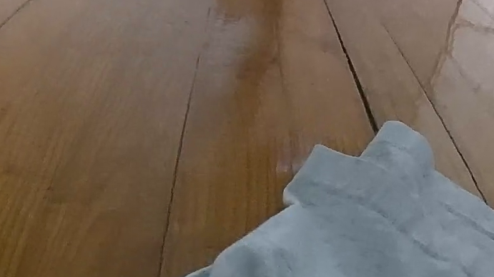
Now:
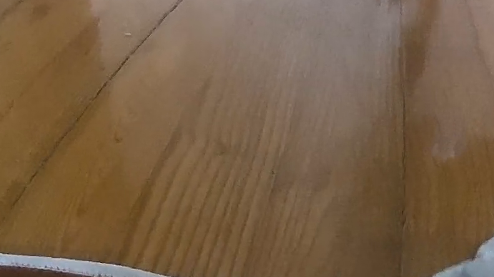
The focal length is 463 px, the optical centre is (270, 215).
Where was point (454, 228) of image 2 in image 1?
[220, 231]
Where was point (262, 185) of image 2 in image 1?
[39, 201]
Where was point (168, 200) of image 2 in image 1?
out of view
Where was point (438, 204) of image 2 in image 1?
[206, 210]
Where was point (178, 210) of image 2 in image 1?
out of view
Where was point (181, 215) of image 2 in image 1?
out of view
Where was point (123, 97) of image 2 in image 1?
out of view
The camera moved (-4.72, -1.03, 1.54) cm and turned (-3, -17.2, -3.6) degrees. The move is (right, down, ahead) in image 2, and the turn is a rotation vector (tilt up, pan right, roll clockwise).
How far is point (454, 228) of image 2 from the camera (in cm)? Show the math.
Same point in image 1: (220, 231)
Lens distortion: too large to triangulate
Estimated depth ≈ 22.2 cm
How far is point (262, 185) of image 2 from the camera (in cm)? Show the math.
Same point in image 1: (39, 201)
Lens distortion: too large to triangulate
Estimated depth ≈ 23.9 cm
